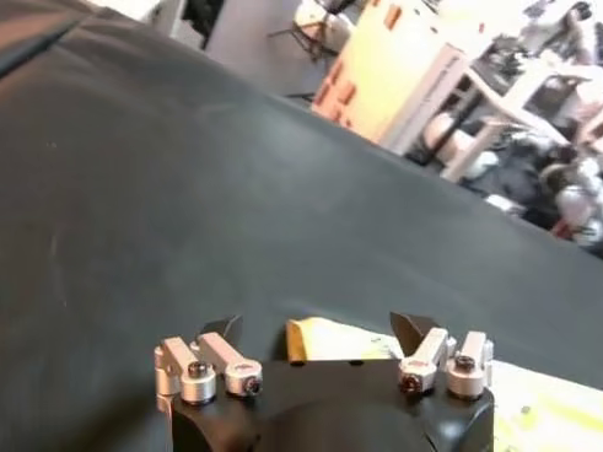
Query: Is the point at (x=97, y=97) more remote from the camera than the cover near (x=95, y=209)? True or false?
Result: True.
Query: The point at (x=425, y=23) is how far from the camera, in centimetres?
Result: 118.4 cm.
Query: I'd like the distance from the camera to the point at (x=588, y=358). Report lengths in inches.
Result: 18.6 in.
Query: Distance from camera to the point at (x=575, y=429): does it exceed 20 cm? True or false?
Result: True.
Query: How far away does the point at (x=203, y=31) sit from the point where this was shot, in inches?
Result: 69.9 in.
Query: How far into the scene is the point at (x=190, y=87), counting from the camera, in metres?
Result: 0.444 m.
